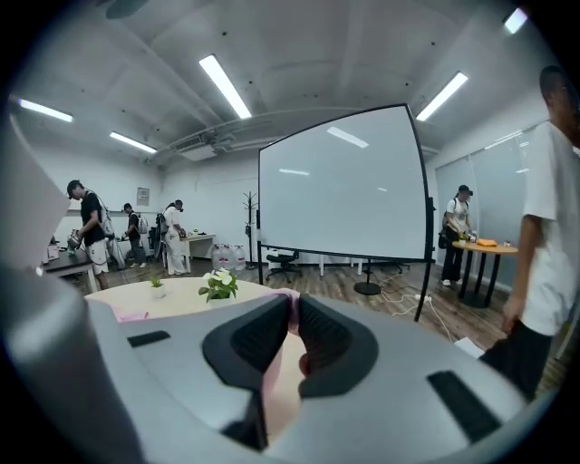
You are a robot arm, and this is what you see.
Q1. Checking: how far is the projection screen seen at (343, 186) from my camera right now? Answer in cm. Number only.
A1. 76

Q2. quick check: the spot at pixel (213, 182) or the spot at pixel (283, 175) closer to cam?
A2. spot at pixel (283, 175)

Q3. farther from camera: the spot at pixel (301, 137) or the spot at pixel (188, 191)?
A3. spot at pixel (188, 191)

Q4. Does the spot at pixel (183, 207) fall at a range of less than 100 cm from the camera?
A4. no

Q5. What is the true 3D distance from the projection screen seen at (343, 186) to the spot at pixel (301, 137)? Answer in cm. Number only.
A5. 50

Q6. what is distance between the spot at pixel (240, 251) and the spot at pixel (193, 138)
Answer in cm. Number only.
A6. 290

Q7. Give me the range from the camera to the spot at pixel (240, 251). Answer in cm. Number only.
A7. 300

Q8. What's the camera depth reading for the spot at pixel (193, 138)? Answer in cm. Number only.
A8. 238

